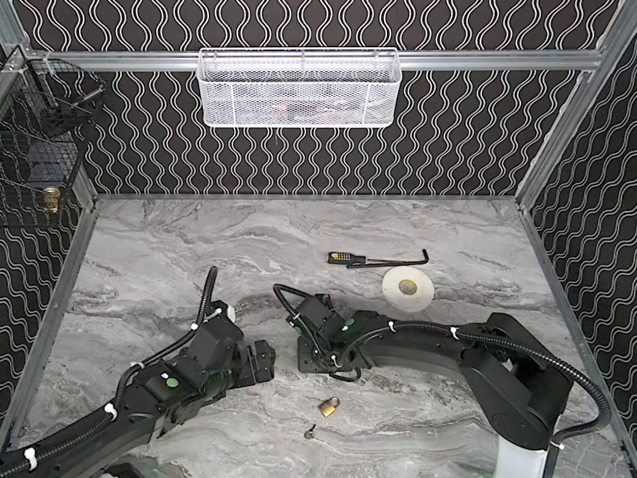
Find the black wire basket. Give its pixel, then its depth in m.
(20, 162), 0.956 m
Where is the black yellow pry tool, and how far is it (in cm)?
(349, 260), 106.9 cm
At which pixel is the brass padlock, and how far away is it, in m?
(327, 407), 0.866 m
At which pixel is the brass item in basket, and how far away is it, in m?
(51, 194), 0.820 m
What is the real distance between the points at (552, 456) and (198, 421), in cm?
57.6
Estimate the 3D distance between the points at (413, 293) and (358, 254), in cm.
16.1
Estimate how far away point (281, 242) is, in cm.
113.3
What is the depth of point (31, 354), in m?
0.996
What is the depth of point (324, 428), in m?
0.854
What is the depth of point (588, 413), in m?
0.867
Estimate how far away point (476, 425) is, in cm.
85.6
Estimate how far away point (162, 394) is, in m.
0.592
